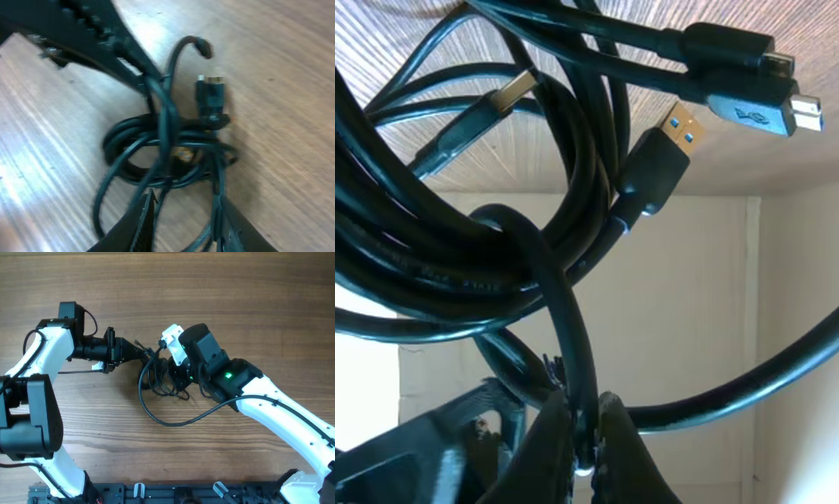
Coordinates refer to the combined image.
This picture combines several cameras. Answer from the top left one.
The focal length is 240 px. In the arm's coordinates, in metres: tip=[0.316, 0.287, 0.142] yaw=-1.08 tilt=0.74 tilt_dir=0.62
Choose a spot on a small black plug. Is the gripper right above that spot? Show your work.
Small black plug: at (210, 90)
Going straight down, the gripper lands at: (202, 198)
Gap right in the picture: about 0.010 m
Gap up in the picture: about 0.106 m
Picture right, in the arm's axes = (cos(yaw), sin(yaw)) = (cos(-1.08), sin(-1.08)) = (0.471, -0.882)
Picture up, in the arm's axes = (-sin(yaw), cos(yaw)) = (0.882, 0.471)
Move = gap right * picture right + gap up * picture up = 0.010 * (0.471, -0.882) + 0.106 * (0.882, 0.471) = (0.098, 0.041) m
Goal = tip + move = (0.316, 0.287) + (0.098, 0.041) = (0.414, 0.328) m
Distance to move = sqrt(0.098^2 + 0.041^2) = 0.106 m
Lined up (within 0.02 m)? 0.106 >= 0.02, so no
